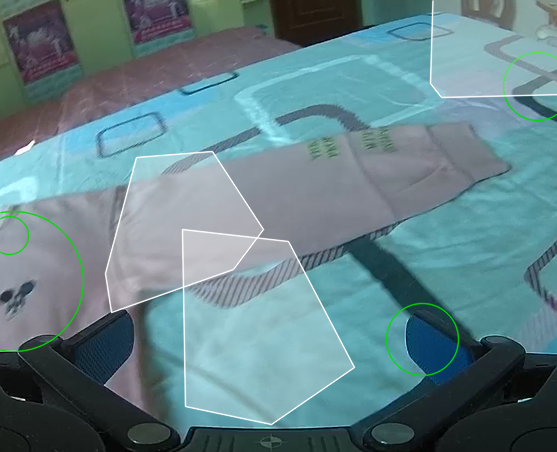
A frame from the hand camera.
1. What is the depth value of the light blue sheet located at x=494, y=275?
about 294 millimeters
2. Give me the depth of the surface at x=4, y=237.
about 441 millimeters
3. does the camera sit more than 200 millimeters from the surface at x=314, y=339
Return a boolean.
true
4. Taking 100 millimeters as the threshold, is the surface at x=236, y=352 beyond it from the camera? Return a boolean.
true
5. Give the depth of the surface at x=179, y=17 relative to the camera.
about 2357 millimeters
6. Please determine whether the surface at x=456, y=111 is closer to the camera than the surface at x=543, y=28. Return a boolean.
true
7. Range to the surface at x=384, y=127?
about 483 millimeters
